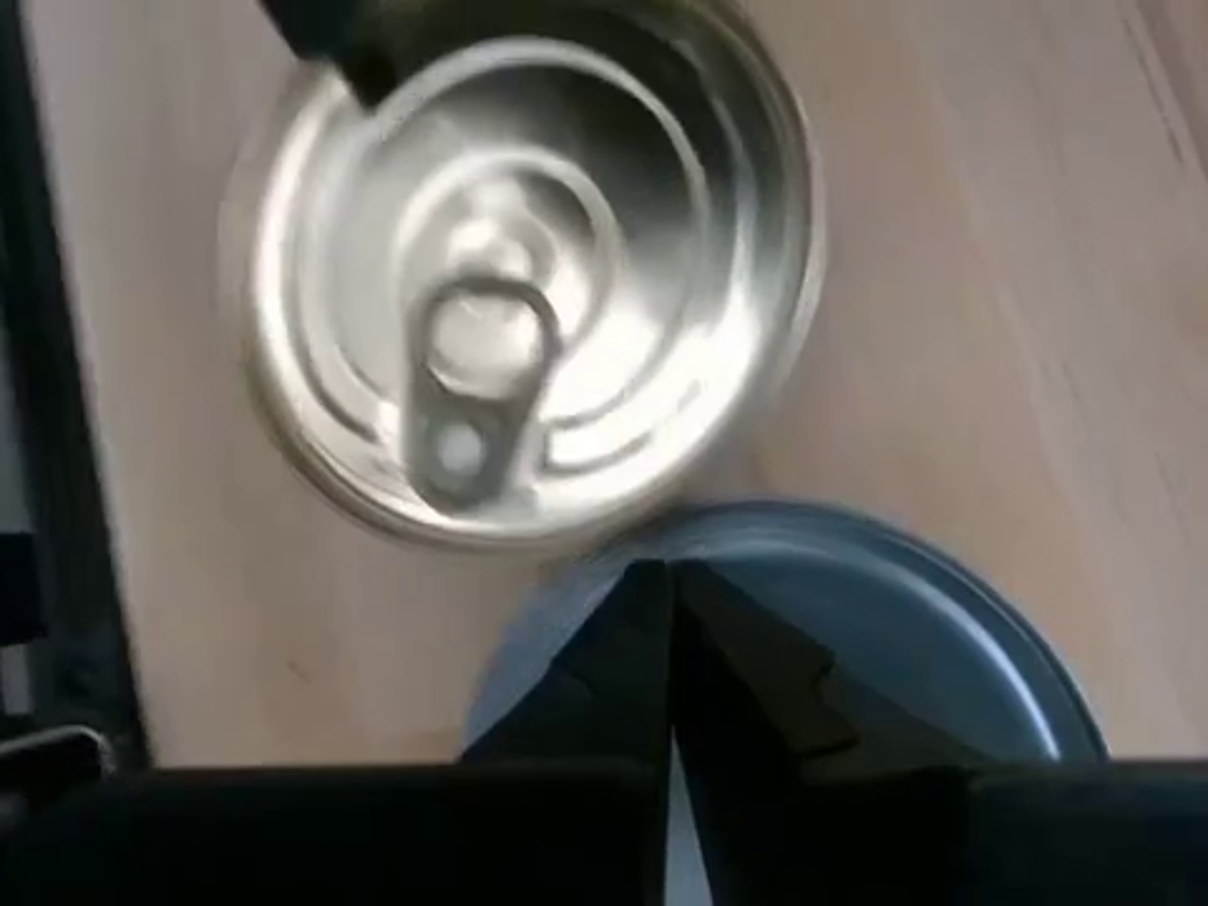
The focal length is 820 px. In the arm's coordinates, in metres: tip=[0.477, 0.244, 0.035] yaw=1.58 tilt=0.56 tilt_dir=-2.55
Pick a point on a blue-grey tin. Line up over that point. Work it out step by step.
Blue-grey tin: pixel (887, 617)
Going straight down, the gripper lands at: (722, 583)
Offset right in the picture ≈ 0.027 m
Offset up in the picture ≈ -0.003 m
Picture right, in the arm's axes = (cos(yaw), sin(yaw)) = (cos(1.58), sin(1.58)) = (-0.009, 1.000)
Picture up, in the arm's axes = (-sin(yaw), cos(yaw)) = (-1.000, -0.009)
Move = offset right · picture right + offset up · picture up = 0.027 · (-0.009, 1.000) + (-0.003) · (-1.000, -0.009) = (0.003, 0.027) m
Goal = tip + move = (0.477, 0.244) + (0.003, 0.027) = (0.480, 0.271) m
Distance to move = √(0.003² + 0.027²) = 0.027 m
Lined up before the move (within 0.02 m)? 0.027 ≥ 0.02, so no
